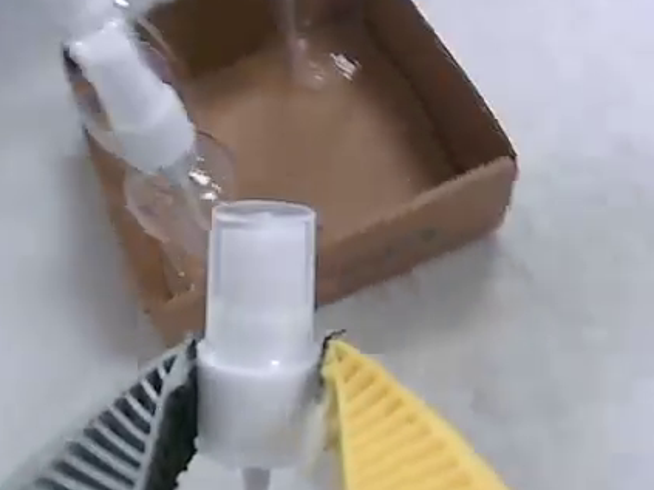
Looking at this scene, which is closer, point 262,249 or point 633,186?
point 262,249

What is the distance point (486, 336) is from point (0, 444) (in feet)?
0.706

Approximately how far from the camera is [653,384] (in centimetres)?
27.5

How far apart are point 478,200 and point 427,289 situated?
4.5 cm

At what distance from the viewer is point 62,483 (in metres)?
0.088

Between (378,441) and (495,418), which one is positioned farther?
(495,418)

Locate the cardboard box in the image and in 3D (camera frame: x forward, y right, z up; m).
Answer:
(415, 221), at (0.284, 0.035, 0.009)

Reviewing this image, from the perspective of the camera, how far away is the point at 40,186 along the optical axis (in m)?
0.357

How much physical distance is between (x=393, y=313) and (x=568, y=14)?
171 mm

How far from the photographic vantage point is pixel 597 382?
0.279m

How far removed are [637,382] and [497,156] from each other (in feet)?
0.328

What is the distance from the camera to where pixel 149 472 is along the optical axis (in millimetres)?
93

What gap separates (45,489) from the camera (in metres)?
0.089

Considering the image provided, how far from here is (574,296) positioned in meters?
0.295

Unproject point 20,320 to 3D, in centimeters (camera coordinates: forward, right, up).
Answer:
(32.5, -14.7, -3.6)

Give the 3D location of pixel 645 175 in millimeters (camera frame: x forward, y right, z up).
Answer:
(311, 134, 30)

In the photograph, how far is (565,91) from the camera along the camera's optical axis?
33.3 centimetres
